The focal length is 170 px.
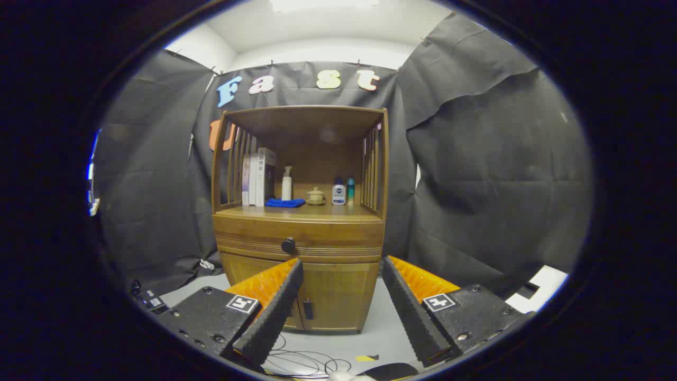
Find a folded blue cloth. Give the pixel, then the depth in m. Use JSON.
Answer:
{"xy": [285, 202], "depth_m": 0.665}

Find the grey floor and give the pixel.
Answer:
[381,323]

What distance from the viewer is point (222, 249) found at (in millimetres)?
437

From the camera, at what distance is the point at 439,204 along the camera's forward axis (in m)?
0.815

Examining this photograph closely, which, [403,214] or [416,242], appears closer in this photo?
[416,242]

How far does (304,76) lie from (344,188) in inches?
45.11

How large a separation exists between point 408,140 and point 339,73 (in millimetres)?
864

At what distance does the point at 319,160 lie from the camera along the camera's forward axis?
805mm

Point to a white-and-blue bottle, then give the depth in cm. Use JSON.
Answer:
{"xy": [338, 192], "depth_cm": 78.0}

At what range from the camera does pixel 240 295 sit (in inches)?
2.82

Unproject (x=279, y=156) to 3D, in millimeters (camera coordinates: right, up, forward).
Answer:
(-315, 203, 784)

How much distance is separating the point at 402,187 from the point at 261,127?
3.106 ft

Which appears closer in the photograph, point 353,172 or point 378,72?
point 353,172

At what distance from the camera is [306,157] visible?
799mm

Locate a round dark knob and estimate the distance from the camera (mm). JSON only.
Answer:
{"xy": [288, 245], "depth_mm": 437}

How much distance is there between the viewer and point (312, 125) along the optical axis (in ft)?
2.019

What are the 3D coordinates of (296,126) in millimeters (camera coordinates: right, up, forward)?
(-191, 308, 626)

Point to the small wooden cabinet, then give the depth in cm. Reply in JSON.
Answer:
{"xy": [299, 222], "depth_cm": 46.2}

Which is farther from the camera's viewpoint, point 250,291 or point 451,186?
point 451,186

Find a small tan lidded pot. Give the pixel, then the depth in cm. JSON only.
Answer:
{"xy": [316, 196], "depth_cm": 73.8}

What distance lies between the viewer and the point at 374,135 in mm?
610

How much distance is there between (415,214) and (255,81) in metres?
1.741

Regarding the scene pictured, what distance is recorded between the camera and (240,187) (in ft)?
2.065
